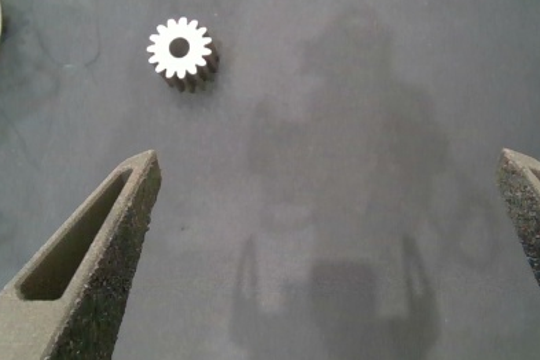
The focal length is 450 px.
Query: I'm about to grab the smaller gear seen at 184,52. How wide is it?
Result: 4.7 cm
Query: Depth to the smaller gear seen at 184,52, please.
Result: 30.0 cm
